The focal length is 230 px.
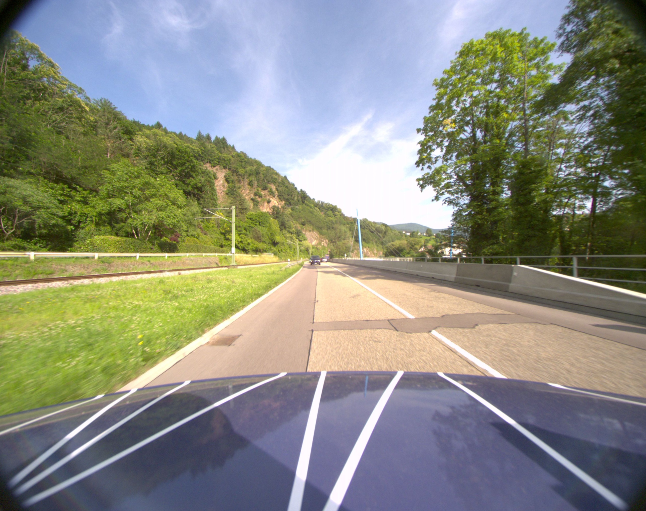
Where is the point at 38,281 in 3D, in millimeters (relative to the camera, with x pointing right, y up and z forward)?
(-17153, -1373, 13632)

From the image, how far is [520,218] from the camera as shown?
12.1 meters

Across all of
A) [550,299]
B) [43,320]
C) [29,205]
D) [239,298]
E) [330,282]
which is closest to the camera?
[43,320]

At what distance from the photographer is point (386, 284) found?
41.3 ft

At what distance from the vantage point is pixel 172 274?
1904cm

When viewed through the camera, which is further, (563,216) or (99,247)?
(99,247)

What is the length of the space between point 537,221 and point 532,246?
1274mm

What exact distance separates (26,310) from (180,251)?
102 ft

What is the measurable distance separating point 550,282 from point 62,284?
67.7ft

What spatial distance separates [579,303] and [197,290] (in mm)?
12603

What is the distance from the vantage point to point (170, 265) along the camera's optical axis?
26213mm

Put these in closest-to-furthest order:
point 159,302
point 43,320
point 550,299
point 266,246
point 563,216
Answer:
point 43,320 < point 550,299 < point 159,302 < point 563,216 < point 266,246

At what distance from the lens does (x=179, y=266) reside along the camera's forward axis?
90.2ft

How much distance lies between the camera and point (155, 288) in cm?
1011

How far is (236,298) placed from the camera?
8.37 m

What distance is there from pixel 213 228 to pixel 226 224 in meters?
6.55

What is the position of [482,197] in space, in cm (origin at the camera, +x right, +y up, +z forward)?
(1243, 470, 1784)

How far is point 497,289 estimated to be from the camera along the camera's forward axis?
26.2 feet

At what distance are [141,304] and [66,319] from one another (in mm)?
1558

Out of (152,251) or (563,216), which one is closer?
(563,216)

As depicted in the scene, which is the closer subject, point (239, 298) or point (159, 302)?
point (159, 302)

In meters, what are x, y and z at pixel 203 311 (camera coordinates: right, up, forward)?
(-3.31, -1.47, 6.23)

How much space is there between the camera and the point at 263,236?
71.3m
